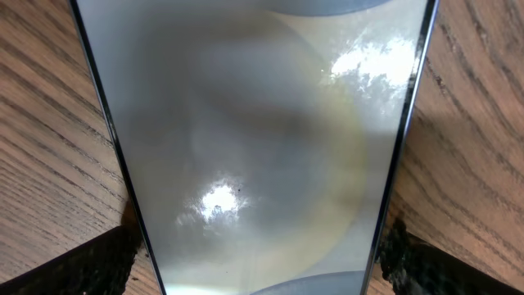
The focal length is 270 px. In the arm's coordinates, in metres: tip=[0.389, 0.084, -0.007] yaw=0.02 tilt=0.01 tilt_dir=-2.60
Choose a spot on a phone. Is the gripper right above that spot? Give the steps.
Phone: pixel (257, 90)
Spot straight below the gripper: (260, 242)
Gap right in the picture ≈ -0.001 m
Gap up in the picture ≈ 0.056 m
Picture right, in the arm's axes = (cos(yaw), sin(yaw)) = (cos(0.02), sin(0.02)) = (1.000, 0.020)
Picture up, in the arm's axes = (-sin(yaw), cos(yaw)) = (-0.020, 1.000)
Move = gap right · picture right + gap up · picture up = -0.001 · (1.000, 0.020) + 0.056 · (-0.020, 1.000) = (-0.002, 0.056) m
New position = tip + move = (0.389, 0.084) + (-0.002, 0.056) = (0.387, 0.140) m
Distance to move = √((-0.002)² + 0.056²) = 0.056 m
Lined up (within 0.02 m)? 0.056 ≥ 0.02, so no
